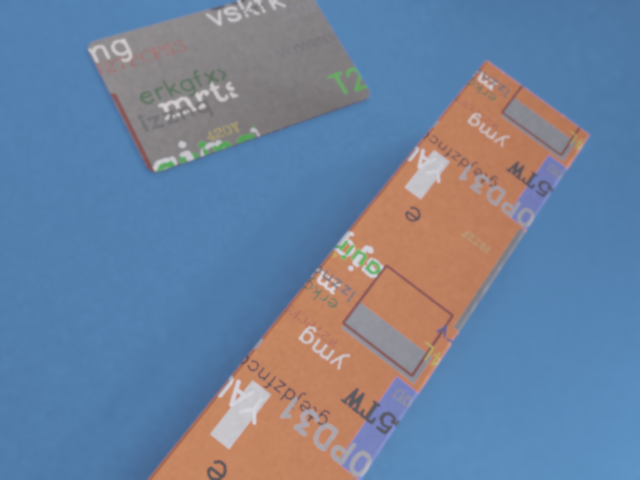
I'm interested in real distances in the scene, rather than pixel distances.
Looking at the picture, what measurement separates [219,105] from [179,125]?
0.053 ft

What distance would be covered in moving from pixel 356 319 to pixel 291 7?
0.142 metres

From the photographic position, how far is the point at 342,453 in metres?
0.196

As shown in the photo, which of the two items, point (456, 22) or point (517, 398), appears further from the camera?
point (456, 22)

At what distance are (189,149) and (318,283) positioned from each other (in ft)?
0.268

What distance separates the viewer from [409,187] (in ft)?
0.756

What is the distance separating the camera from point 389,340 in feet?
0.690

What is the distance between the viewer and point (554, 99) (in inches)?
12.33

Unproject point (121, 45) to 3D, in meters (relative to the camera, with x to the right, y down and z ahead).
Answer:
(-0.068, -0.067, 0.279)

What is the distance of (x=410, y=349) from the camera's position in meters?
0.210

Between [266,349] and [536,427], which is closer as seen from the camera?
[266,349]

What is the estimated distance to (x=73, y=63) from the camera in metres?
0.273

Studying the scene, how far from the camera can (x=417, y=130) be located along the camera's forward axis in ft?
0.961

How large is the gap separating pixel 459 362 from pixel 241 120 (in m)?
0.109

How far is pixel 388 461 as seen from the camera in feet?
0.794

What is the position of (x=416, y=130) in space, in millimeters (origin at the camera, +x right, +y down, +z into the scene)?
(35, -39, 293)

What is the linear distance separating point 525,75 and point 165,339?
0.172 metres

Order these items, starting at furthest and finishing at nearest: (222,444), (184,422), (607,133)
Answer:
1. (607,133)
2. (184,422)
3. (222,444)

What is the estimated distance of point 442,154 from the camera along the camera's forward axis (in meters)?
0.238

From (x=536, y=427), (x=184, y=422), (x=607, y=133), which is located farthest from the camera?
(x=607, y=133)

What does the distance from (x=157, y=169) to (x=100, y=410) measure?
0.079 metres

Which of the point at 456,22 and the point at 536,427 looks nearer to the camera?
the point at 536,427

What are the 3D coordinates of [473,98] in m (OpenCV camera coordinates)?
(0.047, -0.043, 0.249)
